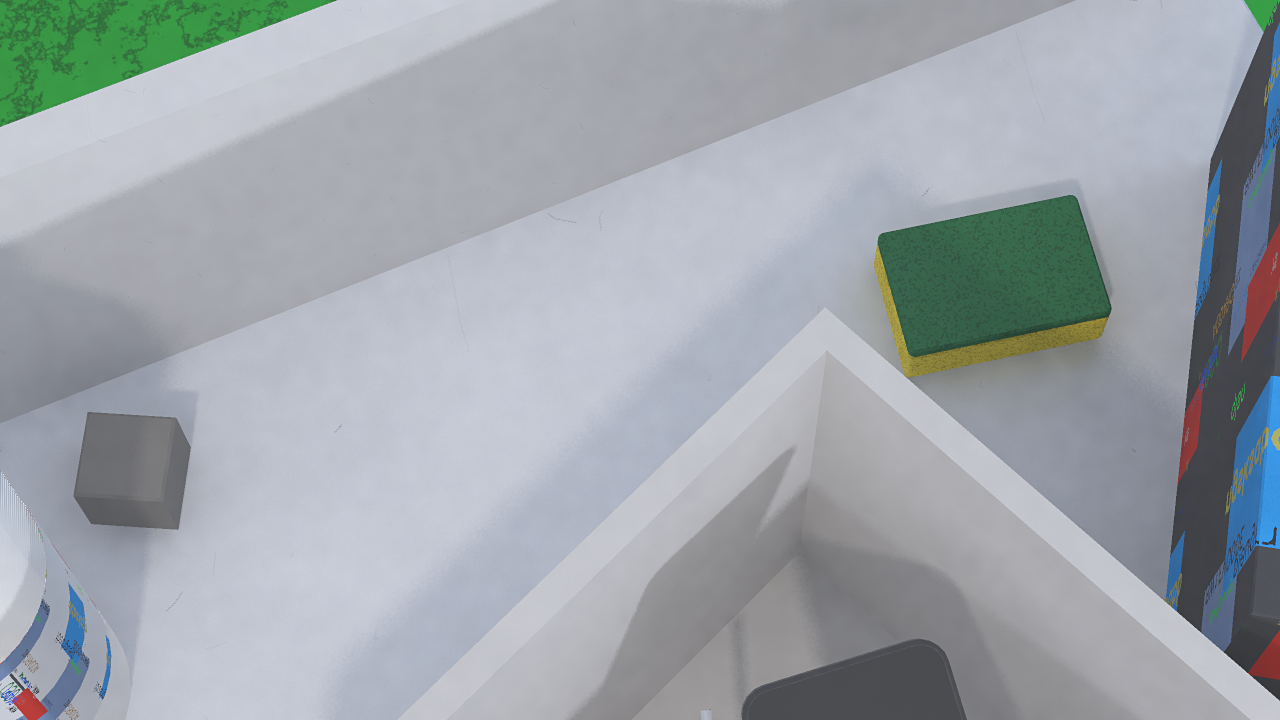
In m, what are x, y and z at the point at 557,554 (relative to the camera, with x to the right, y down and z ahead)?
(-0.035, 0.082, 1.084)

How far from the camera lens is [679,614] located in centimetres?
98.7

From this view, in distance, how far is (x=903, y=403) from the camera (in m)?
0.872

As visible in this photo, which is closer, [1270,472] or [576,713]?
[1270,472]

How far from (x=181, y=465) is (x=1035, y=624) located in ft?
1.244

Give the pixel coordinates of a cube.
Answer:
(132, 470)

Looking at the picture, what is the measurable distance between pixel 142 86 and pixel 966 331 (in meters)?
0.362

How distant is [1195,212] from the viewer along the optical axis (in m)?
1.142

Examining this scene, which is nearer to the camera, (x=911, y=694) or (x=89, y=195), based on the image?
(x=911, y=694)

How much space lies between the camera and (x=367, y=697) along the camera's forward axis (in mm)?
1061

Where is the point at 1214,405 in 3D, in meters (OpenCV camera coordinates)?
(0.228, 0.018, 1.020)

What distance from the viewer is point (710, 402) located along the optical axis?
1110 mm

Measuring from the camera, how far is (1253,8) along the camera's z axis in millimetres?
2045

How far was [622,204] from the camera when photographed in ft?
3.765

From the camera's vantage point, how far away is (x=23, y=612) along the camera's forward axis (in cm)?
90.2

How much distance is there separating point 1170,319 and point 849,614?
0.198 m

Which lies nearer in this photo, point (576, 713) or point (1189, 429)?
point (576, 713)

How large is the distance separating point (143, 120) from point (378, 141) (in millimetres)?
115
